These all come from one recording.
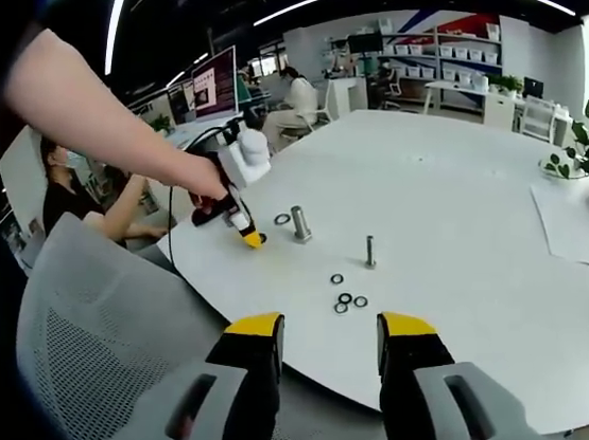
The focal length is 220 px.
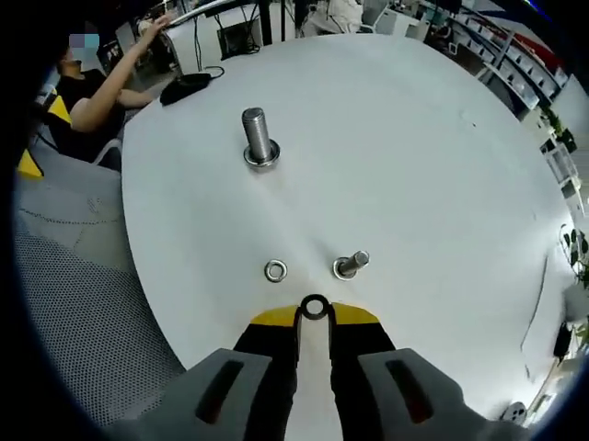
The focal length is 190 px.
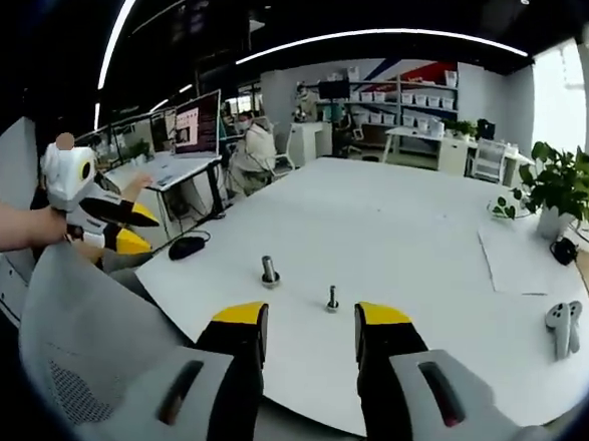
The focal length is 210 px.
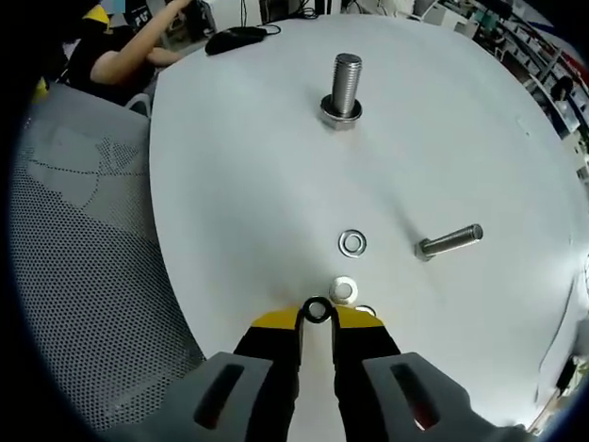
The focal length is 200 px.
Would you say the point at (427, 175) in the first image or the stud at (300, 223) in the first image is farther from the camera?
My answer is the point at (427, 175) in the first image.
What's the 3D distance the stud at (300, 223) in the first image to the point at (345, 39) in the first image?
Somewhere around 5719 millimetres.
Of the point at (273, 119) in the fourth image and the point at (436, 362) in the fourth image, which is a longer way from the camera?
I'd go with the point at (273, 119) in the fourth image.
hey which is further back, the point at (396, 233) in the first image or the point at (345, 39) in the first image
The point at (345, 39) in the first image.
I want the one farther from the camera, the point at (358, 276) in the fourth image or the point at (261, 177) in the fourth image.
My answer is the point at (261, 177) in the fourth image.
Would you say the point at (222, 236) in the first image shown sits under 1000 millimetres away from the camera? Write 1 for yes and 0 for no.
1
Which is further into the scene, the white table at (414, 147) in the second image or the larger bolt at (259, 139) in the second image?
Farther: the white table
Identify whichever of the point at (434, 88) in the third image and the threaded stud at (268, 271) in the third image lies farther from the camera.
The point at (434, 88) in the third image is deeper.
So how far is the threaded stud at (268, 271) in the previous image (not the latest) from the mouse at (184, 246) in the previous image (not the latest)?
I'd say 273 millimetres.
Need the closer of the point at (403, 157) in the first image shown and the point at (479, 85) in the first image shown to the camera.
It looks like the point at (403, 157) in the first image shown is nearer.
